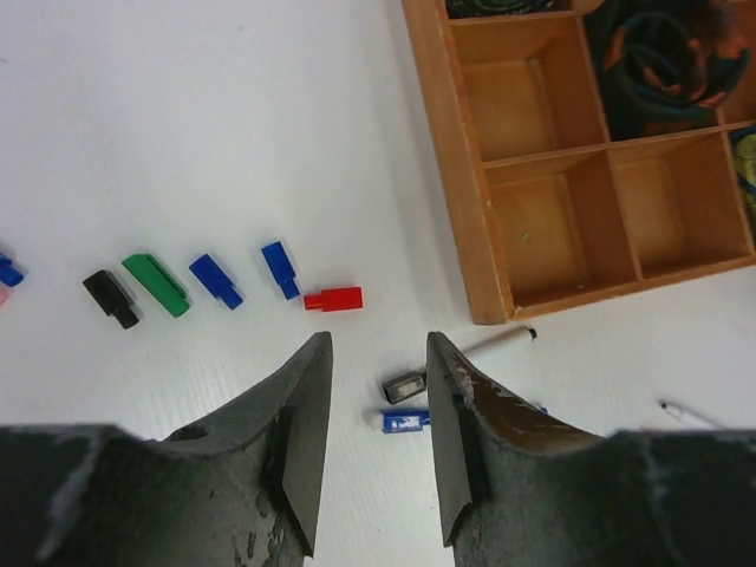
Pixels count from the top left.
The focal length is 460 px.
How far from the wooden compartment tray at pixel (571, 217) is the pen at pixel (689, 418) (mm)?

~159 millimeters

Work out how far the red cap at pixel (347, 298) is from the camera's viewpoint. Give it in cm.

Roughly 26.8 centimeters.

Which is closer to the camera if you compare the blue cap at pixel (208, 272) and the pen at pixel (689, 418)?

The blue cap is closer.

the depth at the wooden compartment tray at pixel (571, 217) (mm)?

That's 309 millimeters.

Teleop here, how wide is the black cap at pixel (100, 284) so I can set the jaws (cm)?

I'd estimate 1.5 centimeters.

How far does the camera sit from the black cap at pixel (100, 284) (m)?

It's roughly 0.245 meters from the lens.

